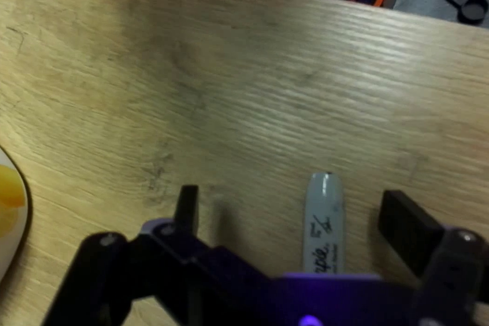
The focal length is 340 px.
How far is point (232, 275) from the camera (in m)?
0.088
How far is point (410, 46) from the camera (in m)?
0.175
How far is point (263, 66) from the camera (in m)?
0.197
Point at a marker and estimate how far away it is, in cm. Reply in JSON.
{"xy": [324, 231], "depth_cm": 17.1}
